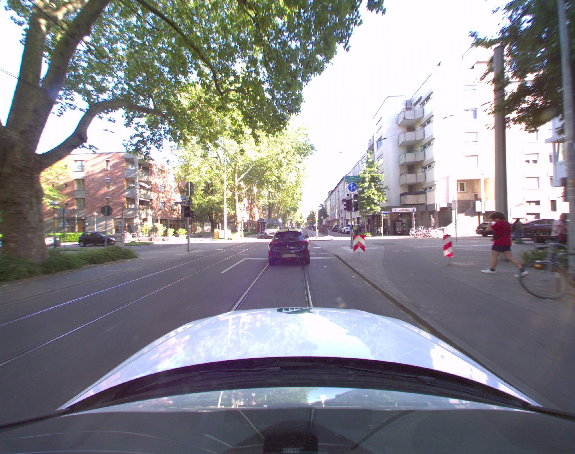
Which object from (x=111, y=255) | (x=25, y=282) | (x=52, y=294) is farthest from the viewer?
(x=111, y=255)

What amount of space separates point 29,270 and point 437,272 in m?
12.6

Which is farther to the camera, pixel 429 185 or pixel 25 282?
pixel 429 185

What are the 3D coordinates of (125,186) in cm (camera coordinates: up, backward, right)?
(606, -3404, -2620)

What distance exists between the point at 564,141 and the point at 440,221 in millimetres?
24276

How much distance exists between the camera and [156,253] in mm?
13894

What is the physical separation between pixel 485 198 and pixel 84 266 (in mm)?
34999

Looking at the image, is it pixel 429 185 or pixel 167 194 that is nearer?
pixel 429 185

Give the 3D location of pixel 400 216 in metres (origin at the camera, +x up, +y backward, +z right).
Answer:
(1.40, -31.55, 16.02)

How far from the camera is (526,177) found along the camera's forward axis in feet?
81.3

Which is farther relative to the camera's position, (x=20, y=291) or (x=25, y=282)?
(x=25, y=282)

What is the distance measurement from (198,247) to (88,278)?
450 inches

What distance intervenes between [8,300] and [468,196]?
3577 centimetres

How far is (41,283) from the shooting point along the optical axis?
6501 millimetres

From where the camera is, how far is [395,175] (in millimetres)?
29286

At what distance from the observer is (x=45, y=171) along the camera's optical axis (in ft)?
24.5

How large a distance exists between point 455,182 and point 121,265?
31372mm

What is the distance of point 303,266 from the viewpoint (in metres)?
8.47

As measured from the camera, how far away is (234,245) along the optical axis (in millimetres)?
19231

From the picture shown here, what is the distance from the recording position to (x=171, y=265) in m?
9.42

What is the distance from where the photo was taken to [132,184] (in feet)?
116

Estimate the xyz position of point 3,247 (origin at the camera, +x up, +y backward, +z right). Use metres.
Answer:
(-0.69, -6.79, -9.10)

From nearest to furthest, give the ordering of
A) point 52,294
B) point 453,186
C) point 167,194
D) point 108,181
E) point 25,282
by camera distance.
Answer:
point 52,294, point 25,282, point 453,186, point 108,181, point 167,194
